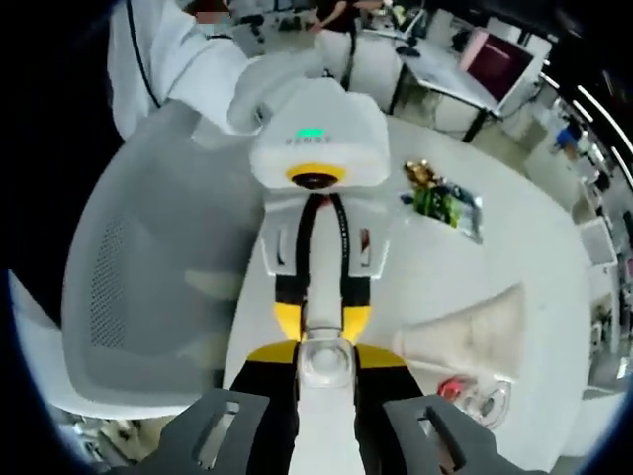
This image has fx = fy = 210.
Is the surface at (198,385) nearer than 20 inches to the camera or not? True or false? True
What's the distance to the surface at (351,72) from the camera position in inches? Just the number. 50
Camera distance of the surface at (415,201) in inches? Just the number. 13
Work out how far the surface at (487,155) is from the camera's viewpoint. Measure in inches. Just the number. 17
depth from camera for the surface at (484,179)
Measure in inches. Just the number. 15
